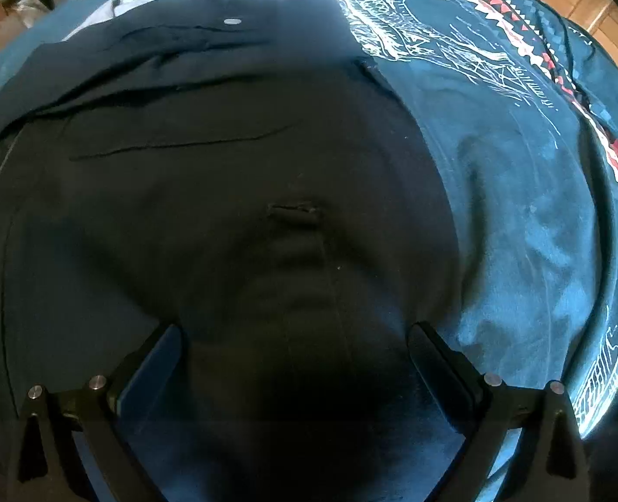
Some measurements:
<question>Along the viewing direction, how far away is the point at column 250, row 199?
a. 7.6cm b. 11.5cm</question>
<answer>b. 11.5cm</answer>
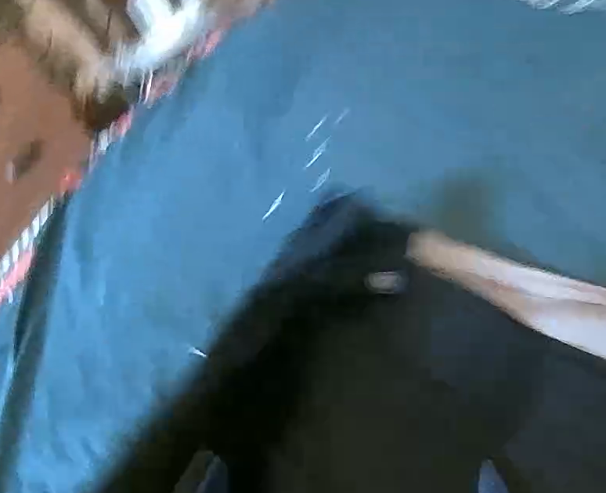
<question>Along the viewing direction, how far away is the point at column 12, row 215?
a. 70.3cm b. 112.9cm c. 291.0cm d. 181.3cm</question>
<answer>b. 112.9cm</answer>
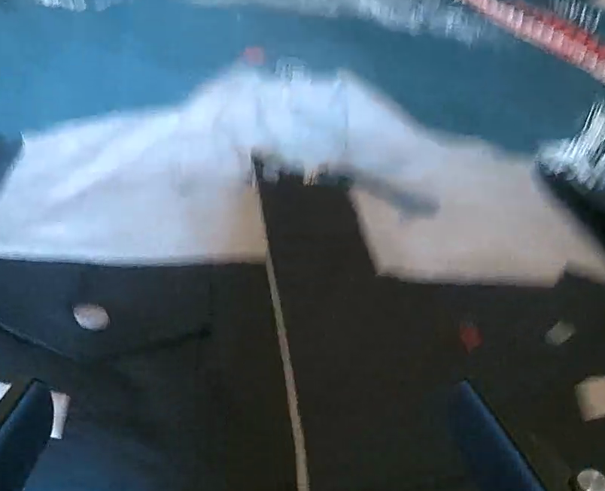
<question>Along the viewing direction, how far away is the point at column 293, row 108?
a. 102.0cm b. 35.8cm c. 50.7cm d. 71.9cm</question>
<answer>b. 35.8cm</answer>
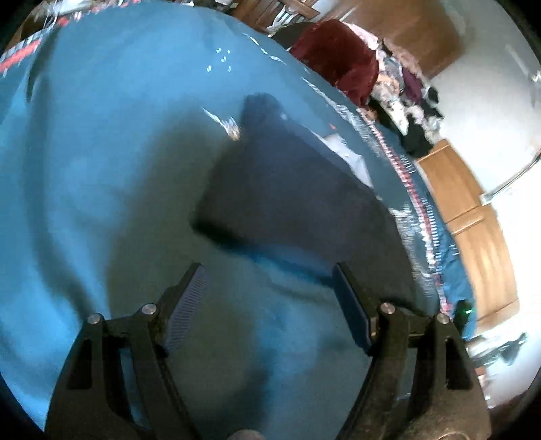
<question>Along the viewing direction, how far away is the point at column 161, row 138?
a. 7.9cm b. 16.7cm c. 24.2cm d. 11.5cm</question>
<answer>b. 16.7cm</answer>
